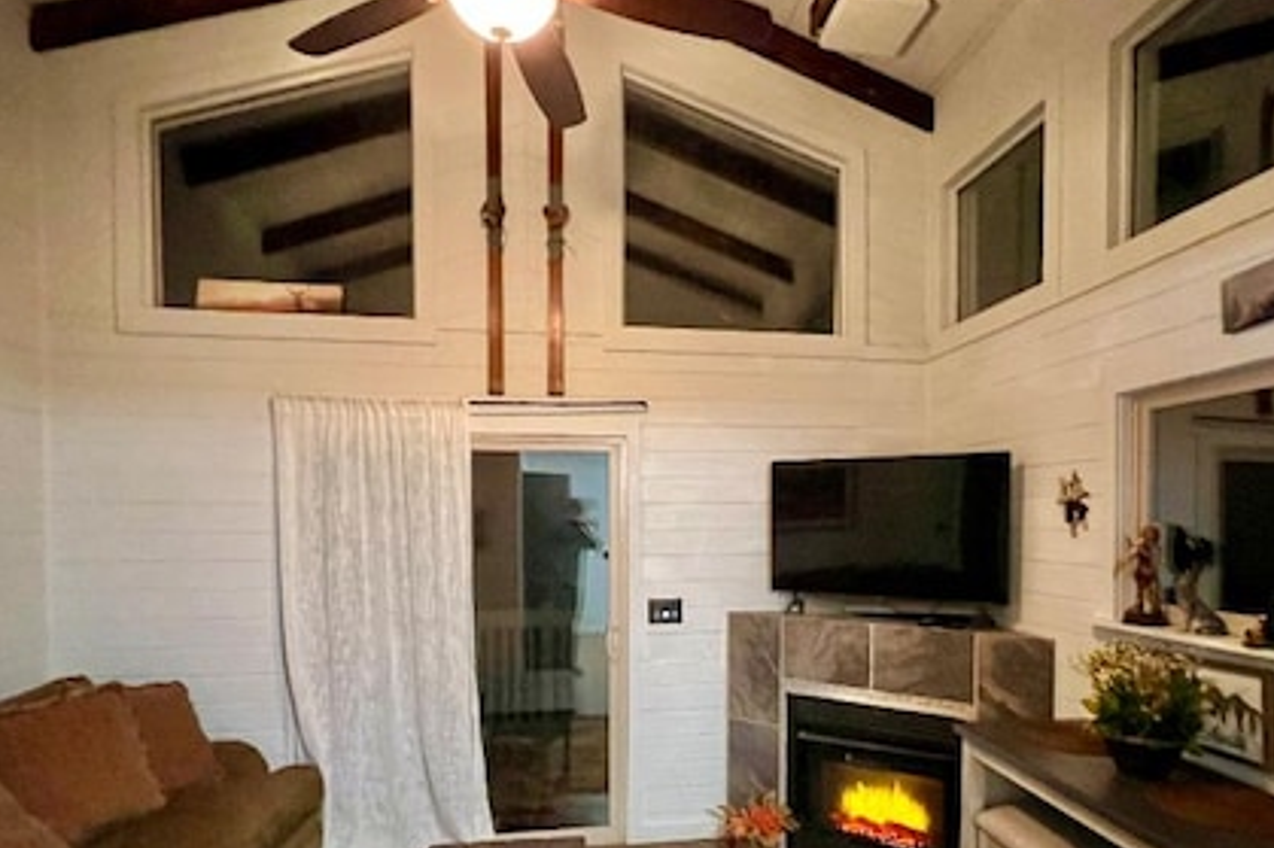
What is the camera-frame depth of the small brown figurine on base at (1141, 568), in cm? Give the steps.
Edges: (1141, 526), (1145, 626)
True size across the view ≈ 33.5 cm
Apparent size = √((1145 − 1141)² + (626 − 526)²) = 100 px
Focal length ≈ 830 px
Depth = focal length × true size / apparent size = 830 × 33.5 / 100 = 278.1 cm
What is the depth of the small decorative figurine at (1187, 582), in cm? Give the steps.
Edges: (1187, 527), (1197, 633)
True size across the view ≈ 34.2 cm
Apparent size = √((1197 − 1187)² + (633 − 527)²) = 106 px
Depth = focal length × true size / apparent size = 830 × 34.2 / 106 = 267.8 cm
